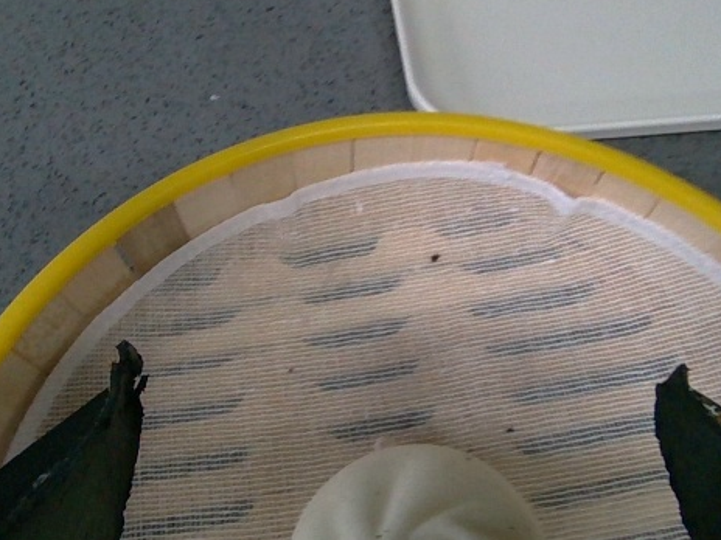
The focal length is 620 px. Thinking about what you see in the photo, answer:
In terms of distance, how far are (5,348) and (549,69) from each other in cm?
22.9

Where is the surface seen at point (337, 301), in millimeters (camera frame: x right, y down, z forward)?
(-7, 9, 180)

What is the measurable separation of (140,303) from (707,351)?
0.503ft

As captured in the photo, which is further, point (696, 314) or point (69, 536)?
point (696, 314)

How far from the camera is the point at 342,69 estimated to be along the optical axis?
0.26 meters

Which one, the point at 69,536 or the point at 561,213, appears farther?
the point at 561,213

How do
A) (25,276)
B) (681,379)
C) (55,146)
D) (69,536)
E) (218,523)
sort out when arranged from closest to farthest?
(69,536) < (681,379) < (218,523) < (25,276) < (55,146)

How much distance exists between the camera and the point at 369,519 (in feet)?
0.40

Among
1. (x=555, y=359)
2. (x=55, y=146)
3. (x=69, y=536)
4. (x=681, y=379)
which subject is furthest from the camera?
(x=55, y=146)

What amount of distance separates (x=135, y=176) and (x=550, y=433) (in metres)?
0.17

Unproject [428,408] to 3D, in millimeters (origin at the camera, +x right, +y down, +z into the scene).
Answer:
(18, 37, 167)

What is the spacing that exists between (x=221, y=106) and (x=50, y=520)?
0.653ft

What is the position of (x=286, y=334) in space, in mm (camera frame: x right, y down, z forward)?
(-21, 18, 175)

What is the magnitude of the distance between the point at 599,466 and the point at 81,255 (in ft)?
0.46

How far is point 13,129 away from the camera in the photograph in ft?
0.80

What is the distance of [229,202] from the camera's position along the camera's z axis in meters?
0.17

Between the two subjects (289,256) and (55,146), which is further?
(55,146)

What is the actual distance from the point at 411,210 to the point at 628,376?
0.249ft

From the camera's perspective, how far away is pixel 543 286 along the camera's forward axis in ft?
0.60

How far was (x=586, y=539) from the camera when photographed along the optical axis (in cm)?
15.1

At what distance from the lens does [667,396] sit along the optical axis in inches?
3.93

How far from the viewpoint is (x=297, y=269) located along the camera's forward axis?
0.599 ft

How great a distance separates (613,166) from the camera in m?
0.16
